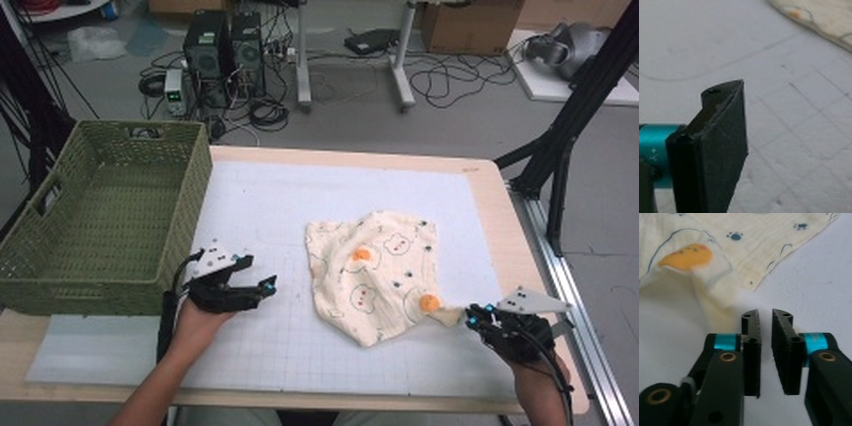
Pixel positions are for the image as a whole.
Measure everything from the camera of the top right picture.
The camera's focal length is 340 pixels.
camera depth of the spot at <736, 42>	8.2in
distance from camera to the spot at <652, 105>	6.9in
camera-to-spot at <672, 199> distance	4.9in
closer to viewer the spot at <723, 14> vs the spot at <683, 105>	The spot at <683, 105>
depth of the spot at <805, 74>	7.4in
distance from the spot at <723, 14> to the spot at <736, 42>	1.2in
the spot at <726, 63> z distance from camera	7.7in
